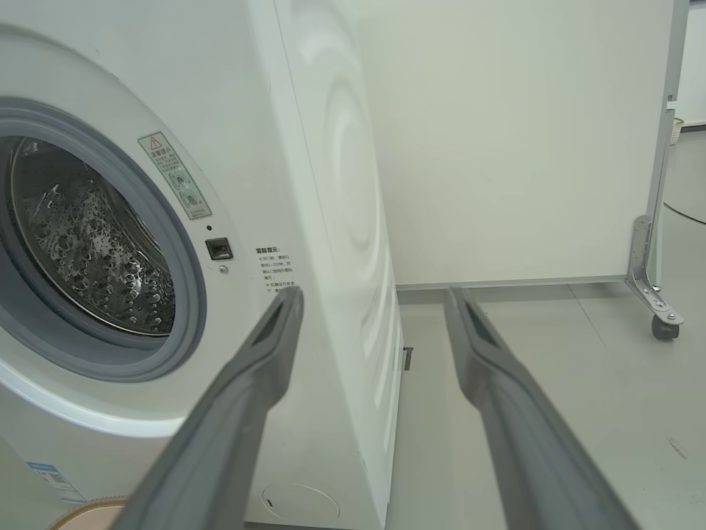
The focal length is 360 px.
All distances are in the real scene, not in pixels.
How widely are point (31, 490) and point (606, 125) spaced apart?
1.300 meters

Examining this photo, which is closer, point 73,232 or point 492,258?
point 73,232

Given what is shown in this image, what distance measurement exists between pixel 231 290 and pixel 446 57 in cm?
61.7

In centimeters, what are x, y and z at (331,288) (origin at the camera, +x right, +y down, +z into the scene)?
(-1.9, 2.2, 33.6)

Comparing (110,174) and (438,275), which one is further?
(438,275)

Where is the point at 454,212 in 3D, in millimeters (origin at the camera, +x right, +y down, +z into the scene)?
(238, -123, 835)

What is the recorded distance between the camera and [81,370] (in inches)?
17.31

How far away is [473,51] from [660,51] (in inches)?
13.00

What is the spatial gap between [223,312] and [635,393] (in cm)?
71.3

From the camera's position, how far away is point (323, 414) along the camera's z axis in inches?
15.01

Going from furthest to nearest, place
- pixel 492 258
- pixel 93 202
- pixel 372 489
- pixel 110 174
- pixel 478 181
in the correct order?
pixel 492 258, pixel 478 181, pixel 93 202, pixel 372 489, pixel 110 174

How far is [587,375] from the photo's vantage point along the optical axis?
2.239ft

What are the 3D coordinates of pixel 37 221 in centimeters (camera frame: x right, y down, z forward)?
(-42.7, -5.9, 47.9)

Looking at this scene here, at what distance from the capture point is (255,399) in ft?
0.233

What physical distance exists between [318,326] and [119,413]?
332 millimetres

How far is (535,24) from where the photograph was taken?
62.6 cm

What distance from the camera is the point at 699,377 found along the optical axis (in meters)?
0.618

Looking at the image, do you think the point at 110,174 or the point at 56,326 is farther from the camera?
the point at 56,326

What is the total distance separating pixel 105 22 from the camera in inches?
9.37

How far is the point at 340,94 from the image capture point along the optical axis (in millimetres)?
417

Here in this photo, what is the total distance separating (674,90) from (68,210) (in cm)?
106.0

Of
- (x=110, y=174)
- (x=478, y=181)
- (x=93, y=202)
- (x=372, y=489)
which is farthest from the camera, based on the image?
(x=478, y=181)

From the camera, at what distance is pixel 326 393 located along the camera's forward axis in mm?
365
